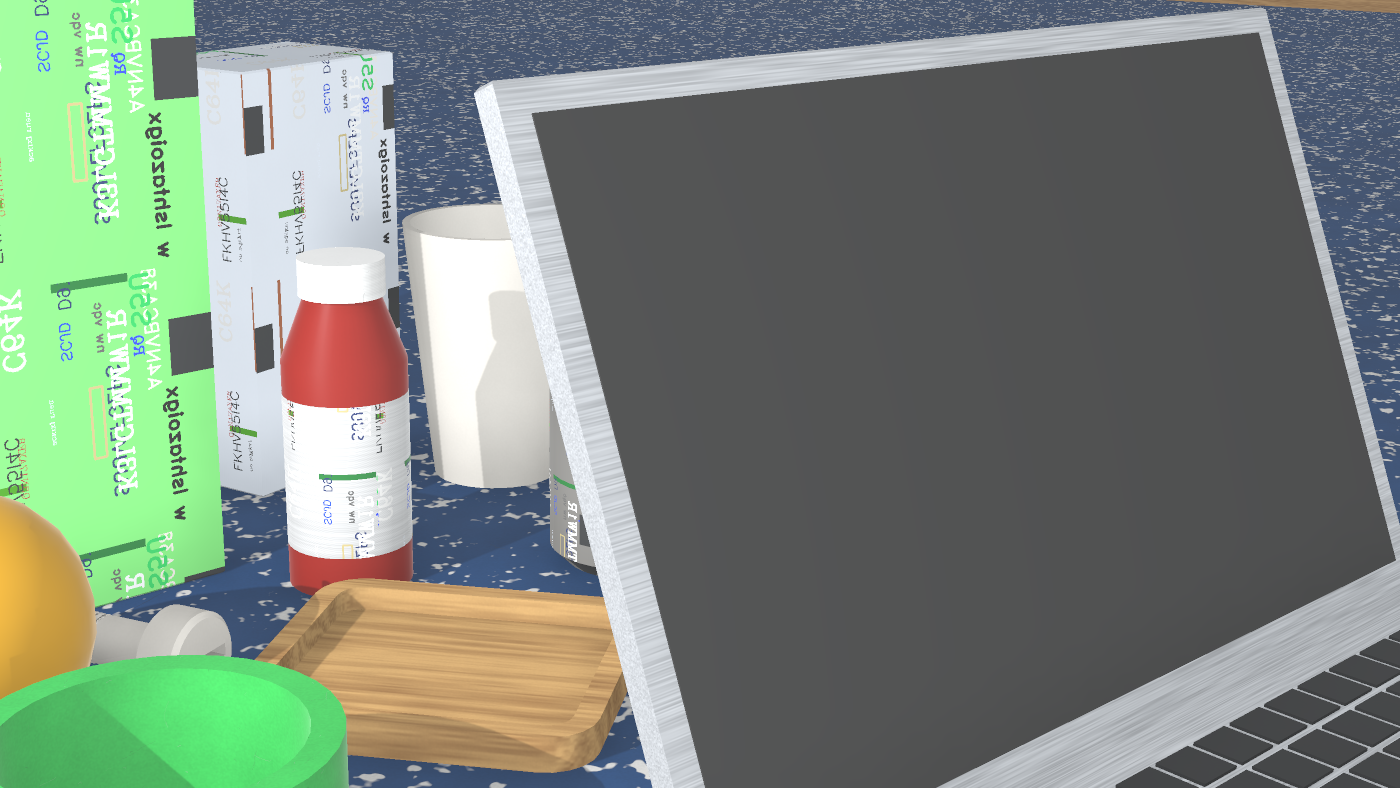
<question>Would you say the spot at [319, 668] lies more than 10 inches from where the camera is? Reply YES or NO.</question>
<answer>YES.</answer>
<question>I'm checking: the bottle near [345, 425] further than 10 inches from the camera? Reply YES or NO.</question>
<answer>YES.</answer>
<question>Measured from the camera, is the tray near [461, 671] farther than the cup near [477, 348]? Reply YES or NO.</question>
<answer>NO.</answer>
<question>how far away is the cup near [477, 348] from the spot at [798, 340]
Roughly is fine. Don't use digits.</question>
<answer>Eleven inches.</answer>
